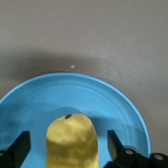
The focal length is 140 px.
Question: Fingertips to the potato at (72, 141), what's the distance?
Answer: 3.7 cm

